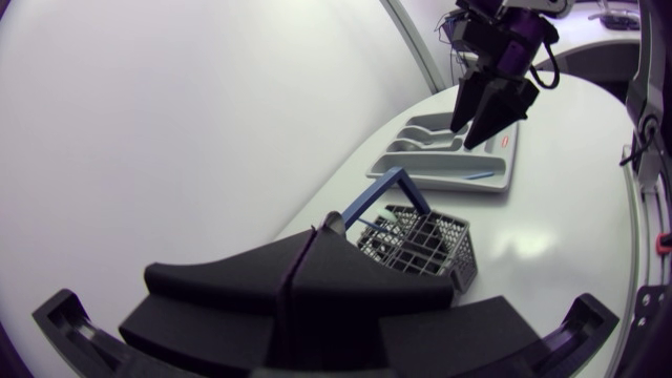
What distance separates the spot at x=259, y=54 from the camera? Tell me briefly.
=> I'd estimate 715 millimeters.
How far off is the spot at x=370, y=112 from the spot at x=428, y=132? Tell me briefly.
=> Roughly 397 millimeters.
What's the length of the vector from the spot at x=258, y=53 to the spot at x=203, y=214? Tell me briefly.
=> ~552 millimeters
